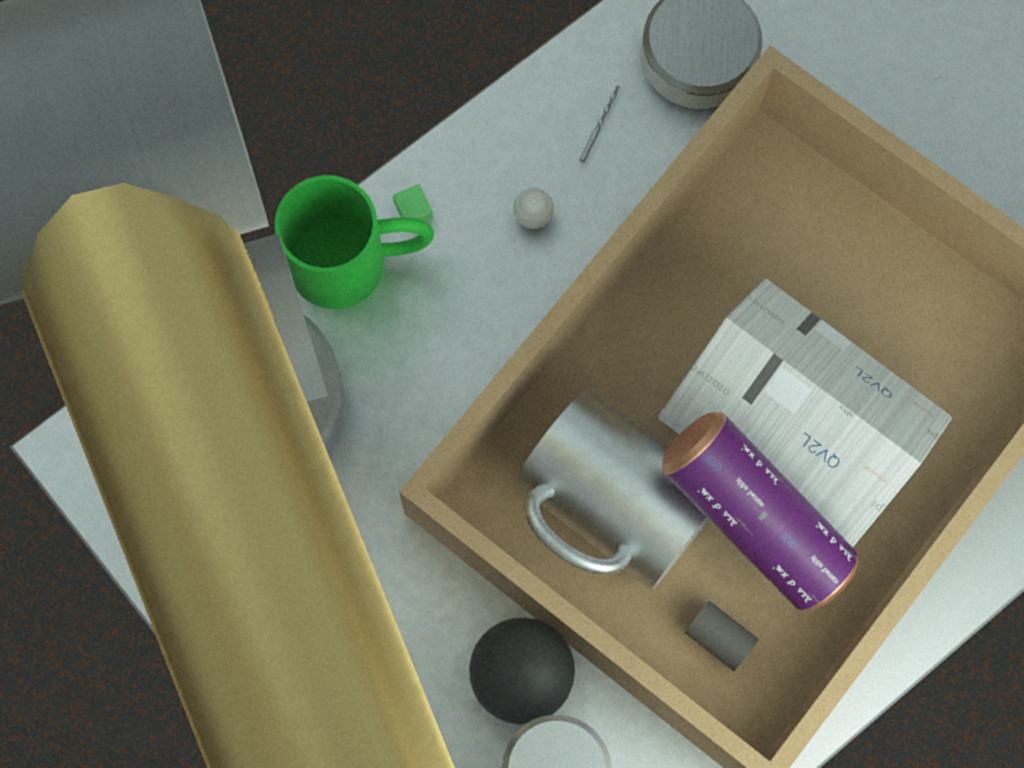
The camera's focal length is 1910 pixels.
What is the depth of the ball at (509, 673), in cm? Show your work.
True span ≈ 6.7 cm
Endpoints: (472, 687), (571, 652)
Span in the image = √((571 − 472)² + (687 − 652)²) = 105 px
Depth = focal length × true span / span in the image = 1910 × 6.7 / 105 = 121.9 cm
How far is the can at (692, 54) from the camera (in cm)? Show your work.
True span ≈ 8.4 cm
Endpoints: (641, 54), (760, 54)
Span in the image = 760 − 641 = 119 px
Depth = focal length × true span / span in the image = 1910 × 8.4 / 119 = 134.8 cm
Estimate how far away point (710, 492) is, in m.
1.176
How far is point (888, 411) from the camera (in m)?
1.213
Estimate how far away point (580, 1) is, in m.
2.190
